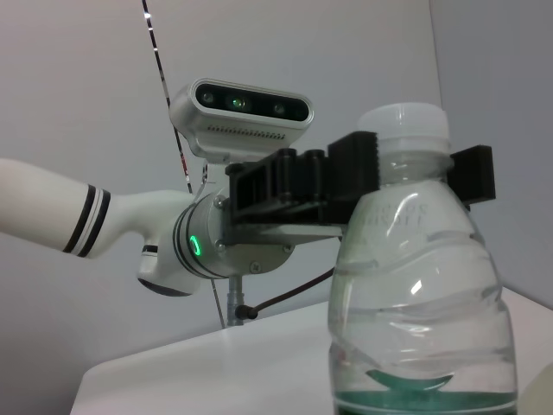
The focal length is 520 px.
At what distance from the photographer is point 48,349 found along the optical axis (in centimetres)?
74.6

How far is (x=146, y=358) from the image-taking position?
0.75 meters

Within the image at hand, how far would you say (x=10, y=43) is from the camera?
0.68 meters

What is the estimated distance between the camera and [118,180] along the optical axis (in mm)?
734

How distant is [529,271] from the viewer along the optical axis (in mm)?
692

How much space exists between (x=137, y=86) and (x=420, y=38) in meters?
0.42

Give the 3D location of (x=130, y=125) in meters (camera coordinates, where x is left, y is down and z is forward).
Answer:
(0.209, -0.114, 0.726)

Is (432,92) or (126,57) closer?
(126,57)

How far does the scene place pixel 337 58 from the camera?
2.525 ft

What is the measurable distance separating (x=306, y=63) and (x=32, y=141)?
1.282ft

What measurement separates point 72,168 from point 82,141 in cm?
3.9

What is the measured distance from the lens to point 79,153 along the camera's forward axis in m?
0.72

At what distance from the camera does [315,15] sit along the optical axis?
752 mm

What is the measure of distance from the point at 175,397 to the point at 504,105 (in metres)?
0.54

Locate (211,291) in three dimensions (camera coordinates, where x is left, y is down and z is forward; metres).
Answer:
(0.108, 0.126, 0.792)

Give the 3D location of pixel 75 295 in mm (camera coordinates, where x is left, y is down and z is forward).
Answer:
(291, 122, 743)

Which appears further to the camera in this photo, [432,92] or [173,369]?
[432,92]

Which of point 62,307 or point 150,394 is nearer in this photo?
point 150,394

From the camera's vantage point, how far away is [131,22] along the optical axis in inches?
27.77

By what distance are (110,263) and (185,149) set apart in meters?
0.19

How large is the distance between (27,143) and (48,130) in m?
0.03
